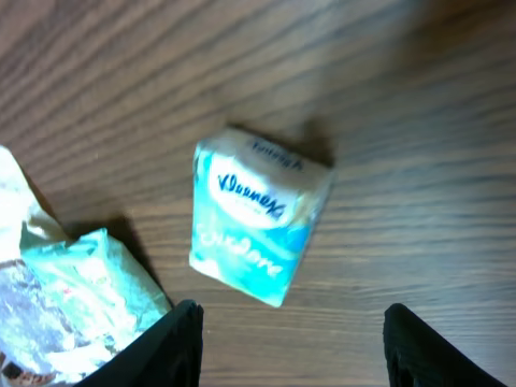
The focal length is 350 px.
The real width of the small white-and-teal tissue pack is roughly 2.0 inches.
